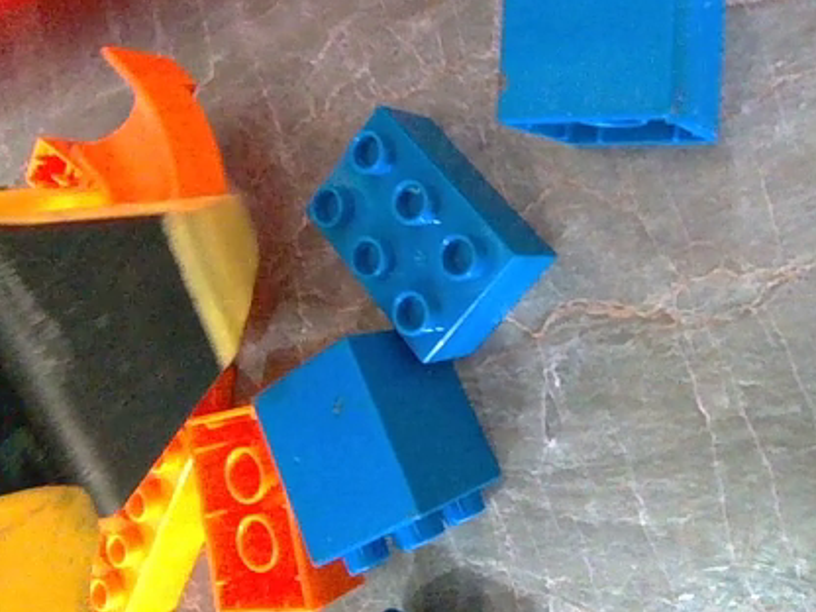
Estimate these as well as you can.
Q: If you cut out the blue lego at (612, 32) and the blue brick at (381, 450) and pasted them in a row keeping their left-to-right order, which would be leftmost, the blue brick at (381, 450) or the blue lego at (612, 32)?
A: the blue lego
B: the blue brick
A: B
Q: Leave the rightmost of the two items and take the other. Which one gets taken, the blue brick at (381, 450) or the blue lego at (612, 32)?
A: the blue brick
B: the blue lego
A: A
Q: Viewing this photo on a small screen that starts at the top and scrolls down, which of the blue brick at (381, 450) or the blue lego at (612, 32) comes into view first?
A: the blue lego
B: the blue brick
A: A
